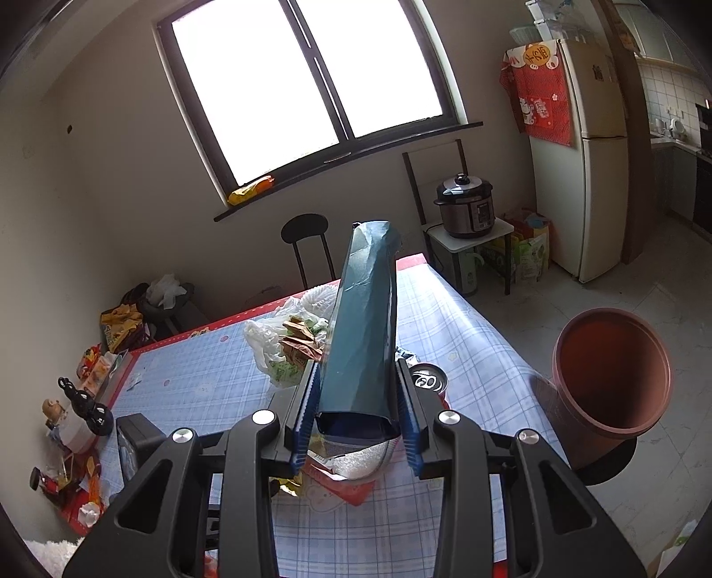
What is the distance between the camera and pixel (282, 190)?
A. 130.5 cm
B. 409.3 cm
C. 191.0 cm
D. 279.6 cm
A.
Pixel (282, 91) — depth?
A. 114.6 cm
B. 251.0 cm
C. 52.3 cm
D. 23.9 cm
A.
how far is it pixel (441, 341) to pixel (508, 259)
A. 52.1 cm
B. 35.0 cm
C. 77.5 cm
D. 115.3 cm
D.
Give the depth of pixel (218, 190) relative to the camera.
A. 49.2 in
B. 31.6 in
A.
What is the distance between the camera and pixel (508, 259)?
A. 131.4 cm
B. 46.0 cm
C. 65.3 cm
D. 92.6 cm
A.
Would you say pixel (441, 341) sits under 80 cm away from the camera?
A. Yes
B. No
A.
